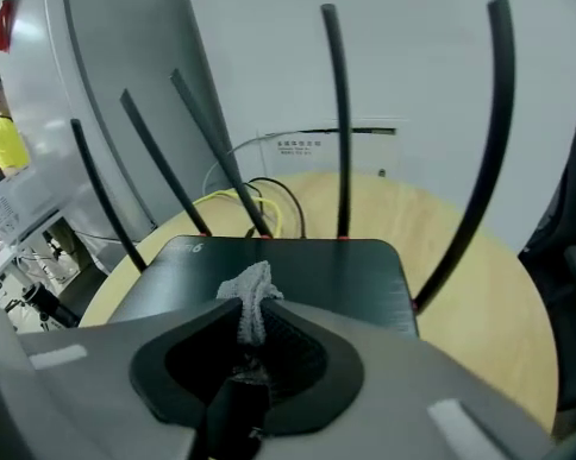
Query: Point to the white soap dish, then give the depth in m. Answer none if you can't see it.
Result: none
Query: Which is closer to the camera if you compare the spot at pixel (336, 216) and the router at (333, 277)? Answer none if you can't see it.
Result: The router at (333, 277)
